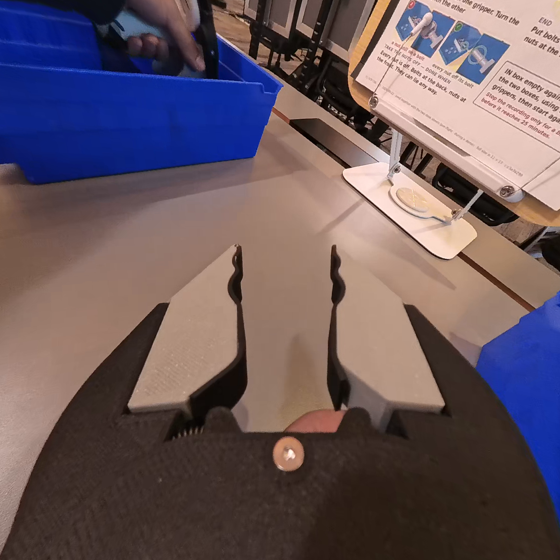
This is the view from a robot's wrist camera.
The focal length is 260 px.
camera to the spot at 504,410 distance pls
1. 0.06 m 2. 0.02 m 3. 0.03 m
1
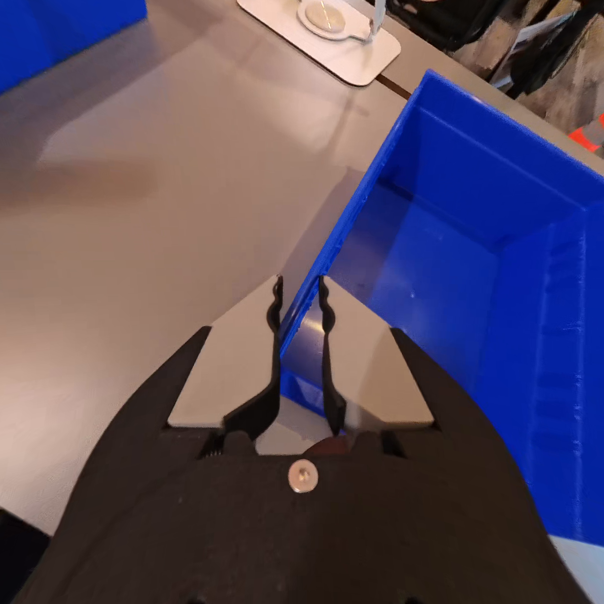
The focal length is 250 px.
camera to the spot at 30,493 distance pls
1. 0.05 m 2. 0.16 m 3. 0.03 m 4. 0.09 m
2
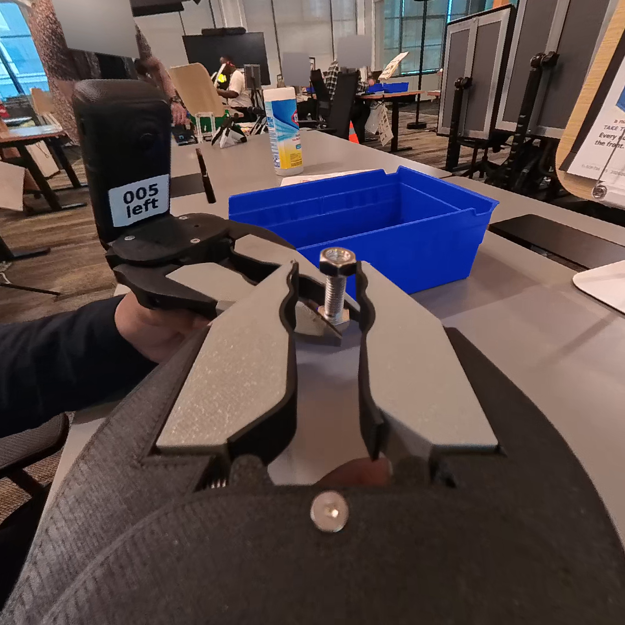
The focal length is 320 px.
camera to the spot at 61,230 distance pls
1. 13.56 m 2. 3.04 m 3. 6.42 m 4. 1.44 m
2
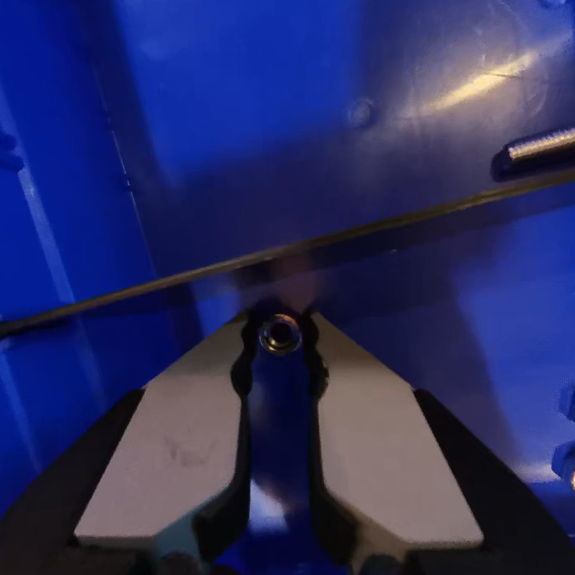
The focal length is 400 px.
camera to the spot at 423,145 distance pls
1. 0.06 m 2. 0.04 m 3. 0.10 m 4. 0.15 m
4
